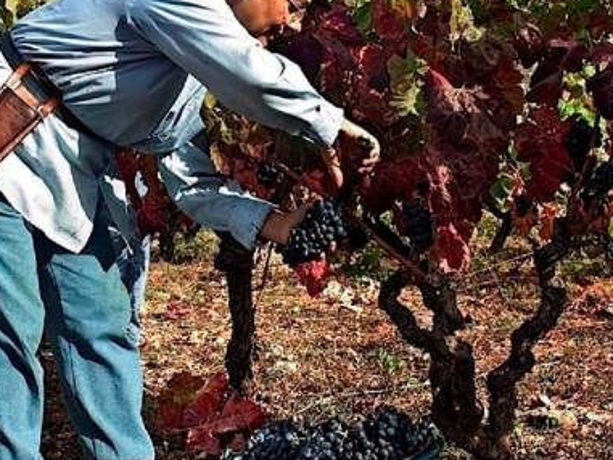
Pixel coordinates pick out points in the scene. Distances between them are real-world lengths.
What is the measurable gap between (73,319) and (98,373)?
0.16 m

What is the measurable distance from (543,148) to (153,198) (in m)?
1.33

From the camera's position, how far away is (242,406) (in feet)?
11.7

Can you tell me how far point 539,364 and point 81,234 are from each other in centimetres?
225

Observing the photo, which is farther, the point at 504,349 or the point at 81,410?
the point at 504,349

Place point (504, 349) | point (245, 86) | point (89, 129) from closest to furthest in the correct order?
1. point (245, 86)
2. point (89, 129)
3. point (504, 349)

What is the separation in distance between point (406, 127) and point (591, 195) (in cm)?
59

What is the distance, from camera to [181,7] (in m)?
2.69

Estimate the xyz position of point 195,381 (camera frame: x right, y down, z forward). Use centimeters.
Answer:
(-33, 45, 384)

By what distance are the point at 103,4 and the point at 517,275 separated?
4235 millimetres

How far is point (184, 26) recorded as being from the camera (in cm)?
268

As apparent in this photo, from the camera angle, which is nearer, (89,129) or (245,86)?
(245,86)

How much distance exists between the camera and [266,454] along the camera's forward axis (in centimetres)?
266

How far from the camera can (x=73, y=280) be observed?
3.21 meters

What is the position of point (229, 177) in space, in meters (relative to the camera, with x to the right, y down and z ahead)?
(-0.20, -0.14, 3.39)

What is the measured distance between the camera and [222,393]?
3.72m

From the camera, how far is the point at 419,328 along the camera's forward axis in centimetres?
338

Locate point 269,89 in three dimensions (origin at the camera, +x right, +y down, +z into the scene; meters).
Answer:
(-0.07, -0.28, 2.60)

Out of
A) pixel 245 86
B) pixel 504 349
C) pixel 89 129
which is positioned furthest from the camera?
pixel 504 349

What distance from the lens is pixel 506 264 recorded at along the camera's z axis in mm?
7150

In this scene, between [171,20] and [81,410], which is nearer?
[171,20]

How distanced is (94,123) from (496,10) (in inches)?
39.9

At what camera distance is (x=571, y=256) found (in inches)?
289
